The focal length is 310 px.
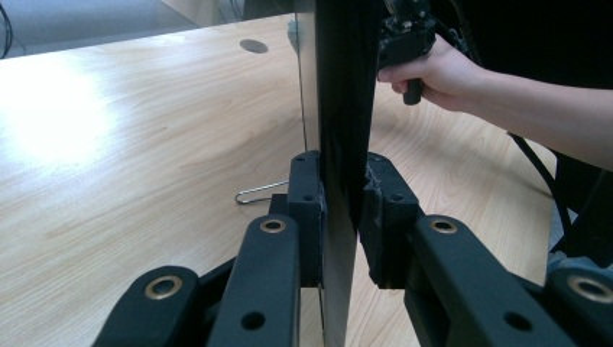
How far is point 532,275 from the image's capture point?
0.334m

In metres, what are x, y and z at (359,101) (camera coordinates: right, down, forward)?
(0.012, -0.017, 0.074)

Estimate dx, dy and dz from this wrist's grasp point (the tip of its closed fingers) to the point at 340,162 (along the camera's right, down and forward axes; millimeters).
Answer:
(-1, -5, -28)

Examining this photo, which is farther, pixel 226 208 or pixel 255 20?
pixel 255 20

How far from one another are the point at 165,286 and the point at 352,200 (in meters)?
0.052

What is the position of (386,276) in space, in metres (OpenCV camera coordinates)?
(0.022, 0.028, 0.085)

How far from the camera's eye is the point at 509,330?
4.6 centimetres

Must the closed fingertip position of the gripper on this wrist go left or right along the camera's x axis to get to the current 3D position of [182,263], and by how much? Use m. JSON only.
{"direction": "left", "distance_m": 0.105}

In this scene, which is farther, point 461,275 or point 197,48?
point 197,48

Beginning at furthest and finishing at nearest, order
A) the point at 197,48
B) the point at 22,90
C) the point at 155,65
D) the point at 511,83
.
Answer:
the point at 197,48
the point at 155,65
the point at 511,83
the point at 22,90

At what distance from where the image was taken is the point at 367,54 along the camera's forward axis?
6.7 cm

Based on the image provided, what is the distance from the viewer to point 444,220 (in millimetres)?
77

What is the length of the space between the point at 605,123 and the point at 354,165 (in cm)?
41.5

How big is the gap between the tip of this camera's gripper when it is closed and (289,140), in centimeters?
27.4

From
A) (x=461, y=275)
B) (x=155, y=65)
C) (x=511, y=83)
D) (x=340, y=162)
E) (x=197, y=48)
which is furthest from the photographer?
(x=197, y=48)

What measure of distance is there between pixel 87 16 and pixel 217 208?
191.1 cm

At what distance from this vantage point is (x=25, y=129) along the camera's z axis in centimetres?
28.9

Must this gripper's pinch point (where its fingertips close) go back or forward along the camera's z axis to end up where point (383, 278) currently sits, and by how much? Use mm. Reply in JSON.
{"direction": "back", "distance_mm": 27}

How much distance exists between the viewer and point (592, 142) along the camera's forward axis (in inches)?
14.11

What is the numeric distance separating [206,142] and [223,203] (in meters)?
0.085

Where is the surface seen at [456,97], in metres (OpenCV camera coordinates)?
(0.187, -0.095, 0.390)

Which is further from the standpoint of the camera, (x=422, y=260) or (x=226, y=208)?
(x=226, y=208)

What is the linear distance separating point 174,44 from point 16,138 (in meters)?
0.258

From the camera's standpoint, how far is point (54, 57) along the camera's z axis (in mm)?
372

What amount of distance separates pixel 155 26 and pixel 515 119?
1920 mm

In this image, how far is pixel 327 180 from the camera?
88 millimetres

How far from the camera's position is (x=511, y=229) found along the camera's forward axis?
0.379 meters
